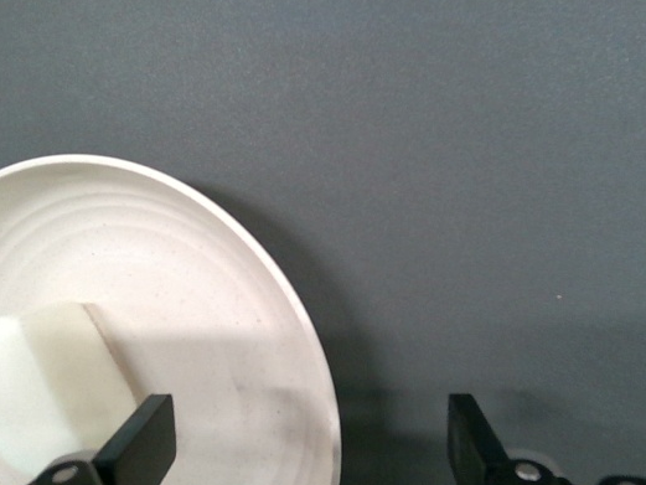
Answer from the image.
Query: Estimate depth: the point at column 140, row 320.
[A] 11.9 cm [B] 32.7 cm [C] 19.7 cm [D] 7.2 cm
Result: [C]
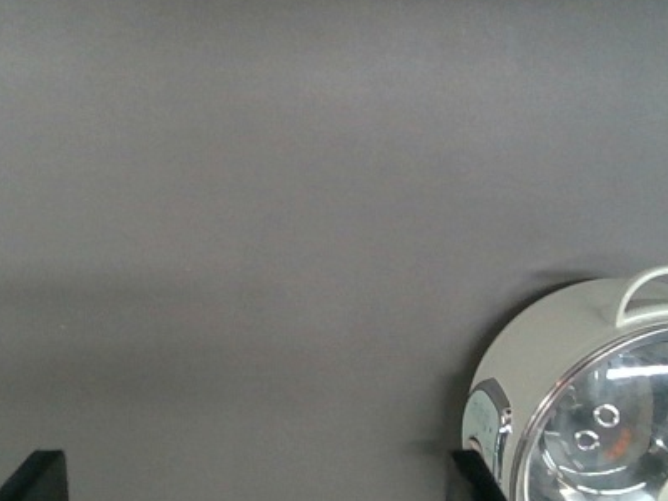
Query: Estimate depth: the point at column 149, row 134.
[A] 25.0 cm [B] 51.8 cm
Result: [B]
